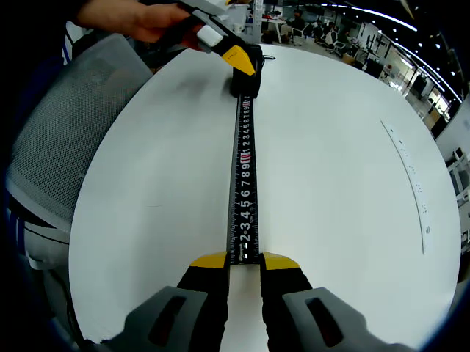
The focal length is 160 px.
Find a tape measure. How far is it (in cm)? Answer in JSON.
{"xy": [244, 241], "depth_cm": 11.7}
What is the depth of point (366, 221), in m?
0.136
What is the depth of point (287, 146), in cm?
18.2
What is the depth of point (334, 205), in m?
0.147
